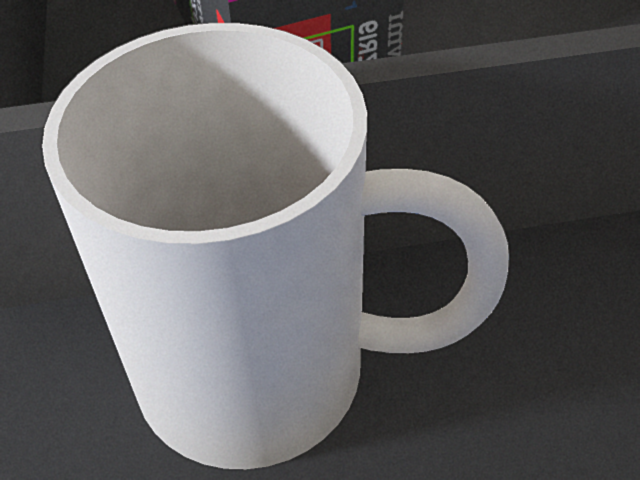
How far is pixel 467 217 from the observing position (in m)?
0.19

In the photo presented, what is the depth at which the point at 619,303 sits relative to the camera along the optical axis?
271 mm

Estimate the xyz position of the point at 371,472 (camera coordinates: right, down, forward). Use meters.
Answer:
(0.015, 0.066, 0.236)

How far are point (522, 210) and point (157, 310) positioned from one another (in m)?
0.15

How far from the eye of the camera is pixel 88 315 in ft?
0.90

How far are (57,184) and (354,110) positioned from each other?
0.214 ft

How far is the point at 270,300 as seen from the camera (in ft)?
0.58

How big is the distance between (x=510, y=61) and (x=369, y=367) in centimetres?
10.1

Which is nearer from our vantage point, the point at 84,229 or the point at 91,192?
the point at 84,229

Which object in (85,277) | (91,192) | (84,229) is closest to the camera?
(84,229)

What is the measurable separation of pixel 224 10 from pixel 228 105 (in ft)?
0.23

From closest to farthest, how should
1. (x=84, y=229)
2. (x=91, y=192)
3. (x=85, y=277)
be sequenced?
1. (x=84, y=229)
2. (x=91, y=192)
3. (x=85, y=277)

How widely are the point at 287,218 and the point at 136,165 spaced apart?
0.07 metres

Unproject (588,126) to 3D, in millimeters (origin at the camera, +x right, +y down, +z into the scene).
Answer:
(84, -36, 259)

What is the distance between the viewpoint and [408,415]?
24.7 cm

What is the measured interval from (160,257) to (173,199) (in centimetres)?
7.9

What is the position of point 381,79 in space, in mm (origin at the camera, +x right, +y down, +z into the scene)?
(17, -45, 231)

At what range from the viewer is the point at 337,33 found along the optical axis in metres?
0.29

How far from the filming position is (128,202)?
226 mm

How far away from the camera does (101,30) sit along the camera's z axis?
36.8 cm

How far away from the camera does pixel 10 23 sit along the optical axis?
1.002 ft

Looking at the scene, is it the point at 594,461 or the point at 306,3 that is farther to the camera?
the point at 306,3

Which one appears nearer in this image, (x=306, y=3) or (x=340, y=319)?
(x=340, y=319)
